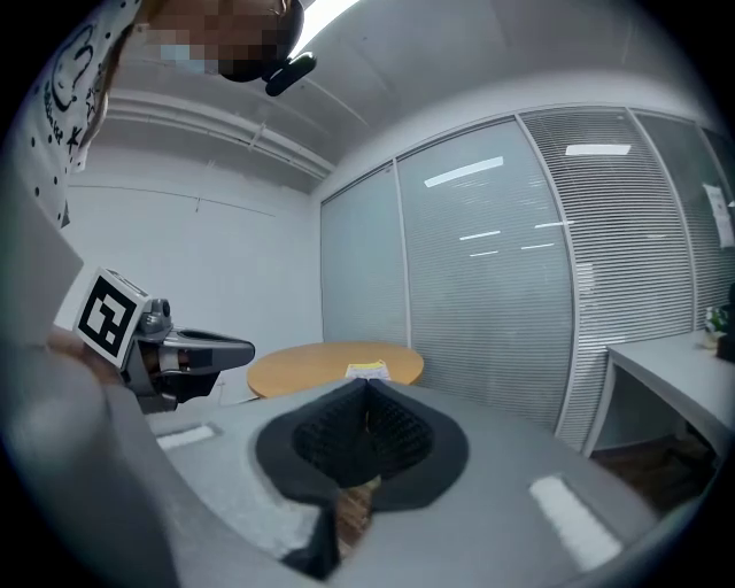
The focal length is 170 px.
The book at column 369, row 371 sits 0.7 m from the camera.
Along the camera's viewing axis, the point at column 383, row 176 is 1.5 m out.
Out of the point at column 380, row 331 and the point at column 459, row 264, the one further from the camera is the point at column 380, row 331.
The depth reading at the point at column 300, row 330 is 1.9 m.
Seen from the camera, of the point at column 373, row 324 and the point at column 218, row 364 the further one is the point at column 373, row 324.
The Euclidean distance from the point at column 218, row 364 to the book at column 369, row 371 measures 0.7 m.
